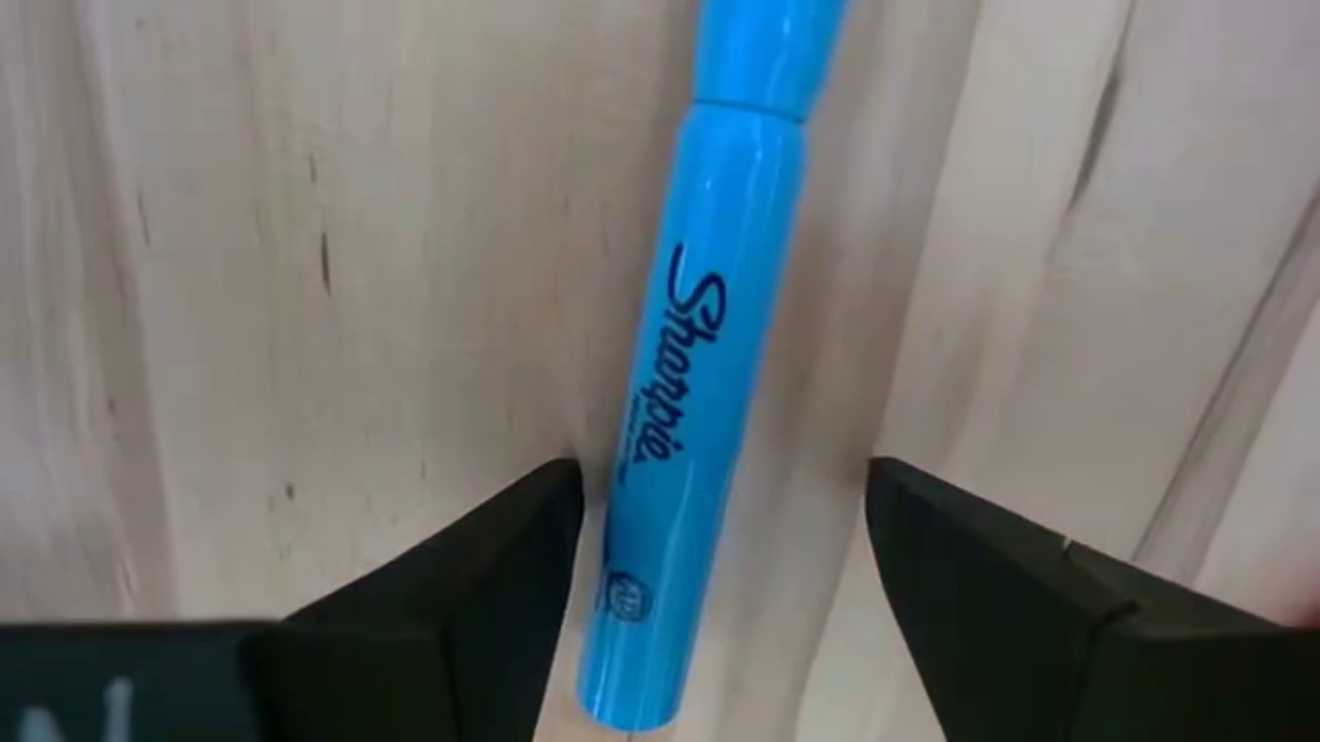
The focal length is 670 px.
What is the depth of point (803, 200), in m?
0.091
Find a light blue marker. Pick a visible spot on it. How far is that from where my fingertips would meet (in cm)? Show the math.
Where the fingertips would meet: pixel (727, 494), depth ≈ 11.0 cm
Light blue marker: pixel (710, 353), depth ≈ 8.6 cm
Ahead = object depth − fingertip depth = 8.6 − 11.0 = -2.4 cm
Right of the fingertips ≈ -0.4 cm
Down from the fingertips ≈ -2.2 cm
Straight-line distance = √(ahead² + right² + down²) = √((-2.4)² + (-0.4)² + (-2.2)²) = 3.3 cm
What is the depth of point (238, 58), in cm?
8.0
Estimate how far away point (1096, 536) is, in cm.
11.4
